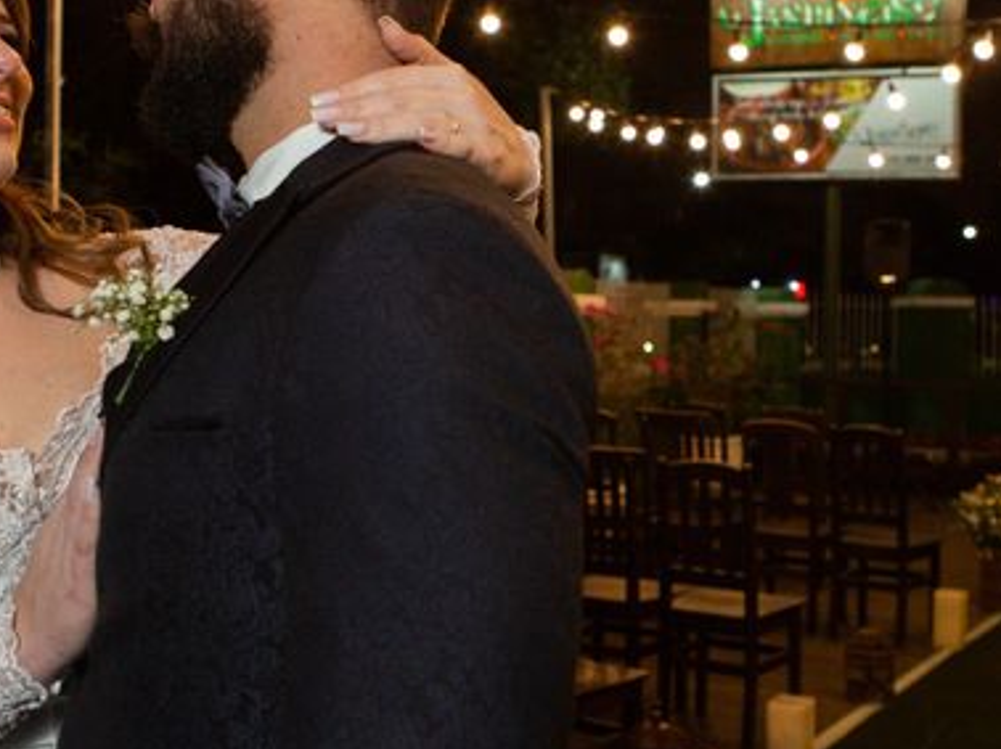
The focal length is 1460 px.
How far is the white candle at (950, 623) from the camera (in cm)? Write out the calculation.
Edge pixels: (951, 587), (949, 649)
True size ≈ 31.4 cm
Apparent size = √((951 − 949)² + (649 − 587)²) = 62 px
Distance from the camera = focal length × true size ÷ apparent size = 1460 × 31.4 ÷ 62 = 739.4 cm
